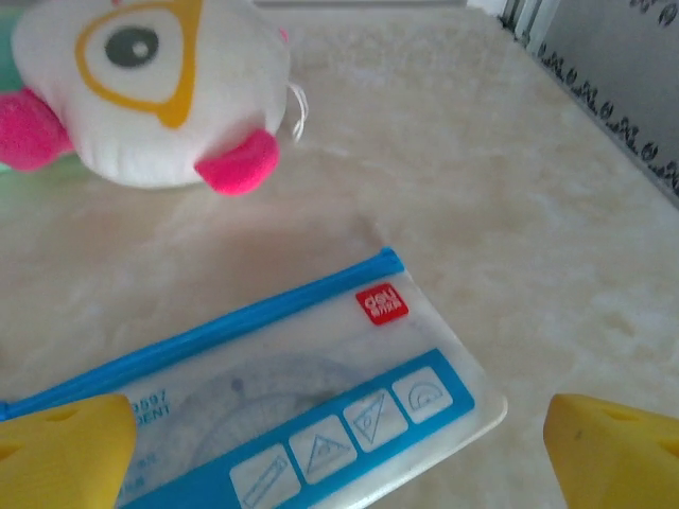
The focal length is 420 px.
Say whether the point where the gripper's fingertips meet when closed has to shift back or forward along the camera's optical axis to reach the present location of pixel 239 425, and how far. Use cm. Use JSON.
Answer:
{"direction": "forward", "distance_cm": 4.6}

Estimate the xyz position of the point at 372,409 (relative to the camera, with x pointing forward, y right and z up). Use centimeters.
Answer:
(14.6, 1.2, -5.3)

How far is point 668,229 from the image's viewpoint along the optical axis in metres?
0.223

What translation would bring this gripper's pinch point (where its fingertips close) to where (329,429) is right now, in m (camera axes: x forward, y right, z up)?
(0.047, -0.004, -0.022)

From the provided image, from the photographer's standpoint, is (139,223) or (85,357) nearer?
(85,357)

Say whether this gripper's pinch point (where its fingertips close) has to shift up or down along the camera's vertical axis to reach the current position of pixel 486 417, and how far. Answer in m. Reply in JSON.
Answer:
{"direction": "down", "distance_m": 0.021}

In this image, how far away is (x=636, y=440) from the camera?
0.069 m

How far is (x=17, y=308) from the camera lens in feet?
0.553

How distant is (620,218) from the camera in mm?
226

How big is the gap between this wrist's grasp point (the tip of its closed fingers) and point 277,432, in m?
0.055

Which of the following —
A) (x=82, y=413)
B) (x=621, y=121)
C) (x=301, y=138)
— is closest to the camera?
(x=82, y=413)

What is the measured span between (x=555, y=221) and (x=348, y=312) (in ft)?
0.424

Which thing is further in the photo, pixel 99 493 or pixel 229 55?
pixel 229 55

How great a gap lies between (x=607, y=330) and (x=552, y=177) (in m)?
0.103

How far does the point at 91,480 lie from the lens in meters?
0.079

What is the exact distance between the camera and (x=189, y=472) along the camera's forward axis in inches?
5.10

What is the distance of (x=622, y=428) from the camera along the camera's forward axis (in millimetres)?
73

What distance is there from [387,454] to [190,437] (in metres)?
0.065

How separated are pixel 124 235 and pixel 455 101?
0.232 meters

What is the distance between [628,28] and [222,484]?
42.7cm

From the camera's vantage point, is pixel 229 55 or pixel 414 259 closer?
pixel 229 55

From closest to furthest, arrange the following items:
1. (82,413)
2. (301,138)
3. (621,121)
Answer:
(82,413) → (301,138) → (621,121)

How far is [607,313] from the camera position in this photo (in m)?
0.186

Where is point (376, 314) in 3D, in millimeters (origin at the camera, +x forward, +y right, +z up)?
(172, 15, -23)

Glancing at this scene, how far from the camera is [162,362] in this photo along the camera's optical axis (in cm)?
15.4

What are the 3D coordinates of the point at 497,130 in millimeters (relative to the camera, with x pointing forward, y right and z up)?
(274, 104, 85)

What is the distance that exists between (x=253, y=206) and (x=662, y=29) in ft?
1.091
